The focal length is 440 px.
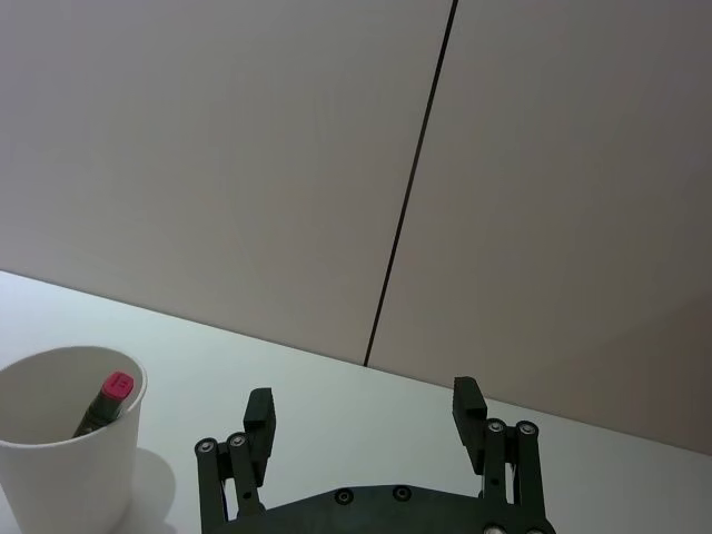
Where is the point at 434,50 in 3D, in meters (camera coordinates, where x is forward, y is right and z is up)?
(0.381, 0.071, 0.190)

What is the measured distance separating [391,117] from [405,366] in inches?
11.13

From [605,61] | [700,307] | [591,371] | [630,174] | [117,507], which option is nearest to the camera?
[117,507]

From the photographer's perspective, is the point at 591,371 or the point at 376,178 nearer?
the point at 376,178

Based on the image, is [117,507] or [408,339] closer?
[117,507]

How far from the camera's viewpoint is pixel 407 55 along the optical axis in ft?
1.266

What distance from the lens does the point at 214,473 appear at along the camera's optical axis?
140 millimetres

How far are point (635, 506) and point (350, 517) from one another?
45.0 cm

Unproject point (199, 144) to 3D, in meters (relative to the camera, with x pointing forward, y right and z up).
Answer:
(0.448, -0.157, 0.127)

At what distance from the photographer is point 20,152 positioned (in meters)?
0.480

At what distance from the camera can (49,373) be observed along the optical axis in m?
0.293

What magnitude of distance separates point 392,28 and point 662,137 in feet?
0.827

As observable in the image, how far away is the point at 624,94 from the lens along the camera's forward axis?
14.44 inches

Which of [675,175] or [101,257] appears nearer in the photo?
[675,175]

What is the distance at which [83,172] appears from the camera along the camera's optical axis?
0.481m

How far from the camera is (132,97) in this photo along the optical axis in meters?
0.437

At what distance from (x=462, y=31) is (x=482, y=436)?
344 mm

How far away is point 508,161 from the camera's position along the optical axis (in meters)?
0.407

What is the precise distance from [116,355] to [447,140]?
32.9 cm

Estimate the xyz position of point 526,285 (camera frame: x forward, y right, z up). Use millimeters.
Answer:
(454, 180, -19)

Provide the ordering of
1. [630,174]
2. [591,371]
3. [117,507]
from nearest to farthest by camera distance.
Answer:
[117,507], [630,174], [591,371]

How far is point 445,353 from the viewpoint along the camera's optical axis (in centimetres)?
50.5

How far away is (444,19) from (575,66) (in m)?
0.117
